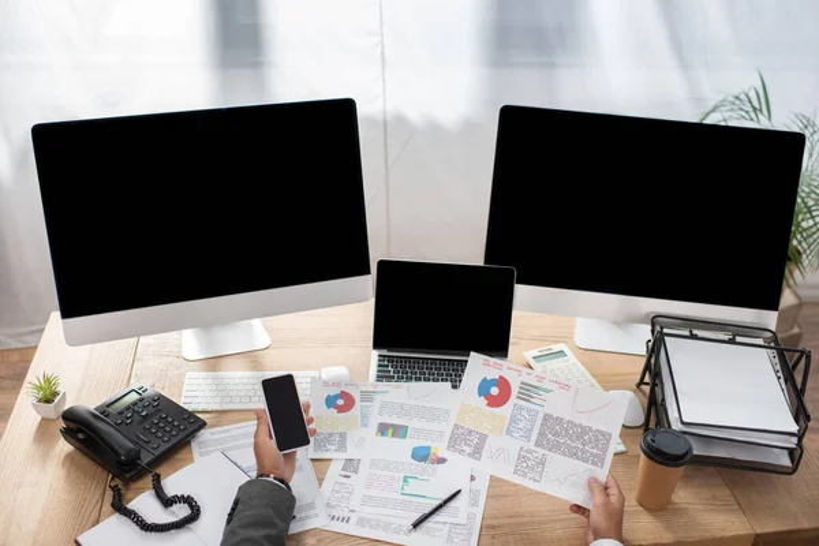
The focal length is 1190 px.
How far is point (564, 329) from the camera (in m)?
2.57
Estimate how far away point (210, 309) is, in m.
2.36
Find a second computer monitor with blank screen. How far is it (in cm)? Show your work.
Location: (640, 219)
Endpoints: (490, 205), (788, 230)
Apparent size = √((788 - 490)² + (230 - 205)²) = 299 px
Real size ≈ 58.7 cm
Depth = focal length · real size / apparent size = 1190 · 58.7 / 299 = 233.6 cm
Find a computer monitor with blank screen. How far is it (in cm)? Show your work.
Location: (204, 220)
Endpoints: (48, 236), (362, 206)
Apparent size = √((362 - 48)² + (236 - 206)²) = 315 px
Real size ≈ 60.5 cm
Depth = focal length · real size / apparent size = 1190 · 60.5 / 315 = 228.6 cm
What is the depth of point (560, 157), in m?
2.32
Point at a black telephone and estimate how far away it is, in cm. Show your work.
Location: (134, 442)
Endpoints: (101, 403), (195, 519)
Apparent size = √((195 - 101)² + (519 - 403)²) = 149 px
Real size ≈ 27.7 cm
Depth = focal length · real size / apparent size = 1190 · 27.7 / 149 = 221.2 cm
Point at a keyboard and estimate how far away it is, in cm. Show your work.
Location: (234, 389)
Endpoints: (182, 393), (317, 376)
Apparent size = √((317 - 182)² + (393 - 376)²) = 136 px
Real size ≈ 26.9 cm
Depth = focal length · real size / apparent size = 1190 · 26.9 / 136 = 235.4 cm
